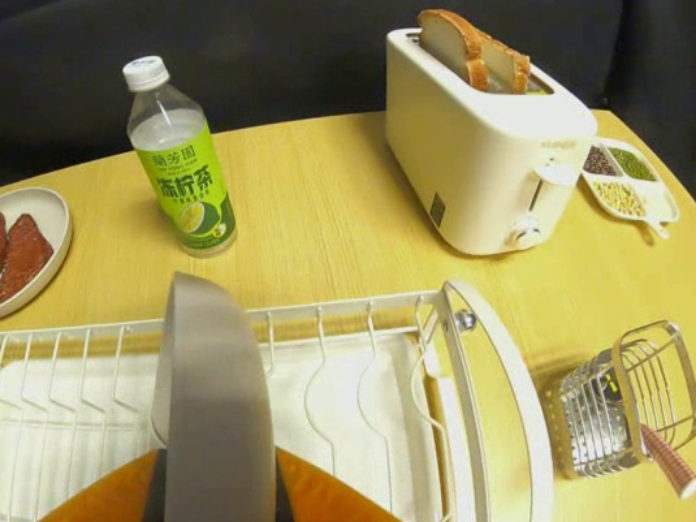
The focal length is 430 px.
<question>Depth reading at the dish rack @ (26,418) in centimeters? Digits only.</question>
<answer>25.0</answer>
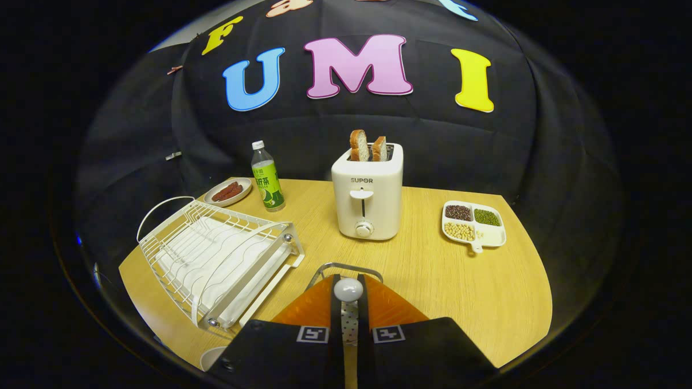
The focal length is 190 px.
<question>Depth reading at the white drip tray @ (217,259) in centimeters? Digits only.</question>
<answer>30.4</answer>
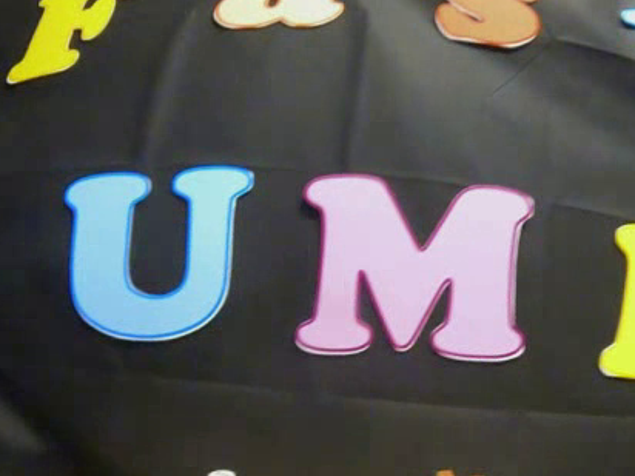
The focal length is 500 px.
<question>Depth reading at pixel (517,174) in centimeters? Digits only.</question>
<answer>77.6</answer>
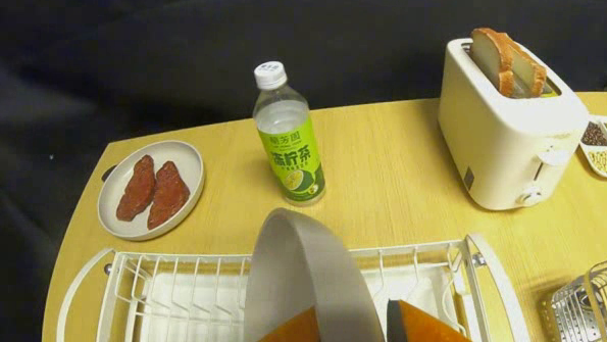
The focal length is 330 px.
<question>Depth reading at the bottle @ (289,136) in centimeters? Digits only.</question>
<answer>34.1</answer>
